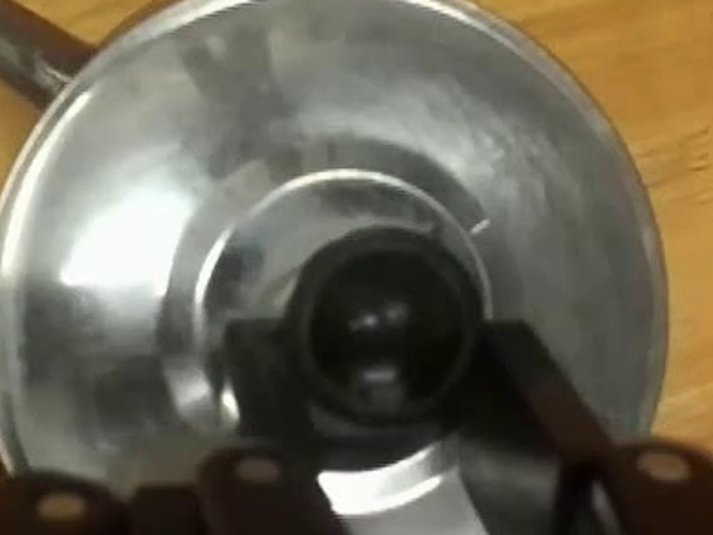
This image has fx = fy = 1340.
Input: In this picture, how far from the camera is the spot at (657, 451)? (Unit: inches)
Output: 5.5 inches.
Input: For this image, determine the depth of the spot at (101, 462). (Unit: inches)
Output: 7.2 inches.
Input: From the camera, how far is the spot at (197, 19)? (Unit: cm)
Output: 18.3 centimetres.
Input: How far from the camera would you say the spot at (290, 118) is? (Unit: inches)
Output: 7.4 inches.
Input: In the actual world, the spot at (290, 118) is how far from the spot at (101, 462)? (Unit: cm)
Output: 5.4 centimetres.
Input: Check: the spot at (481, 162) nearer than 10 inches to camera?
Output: Yes.
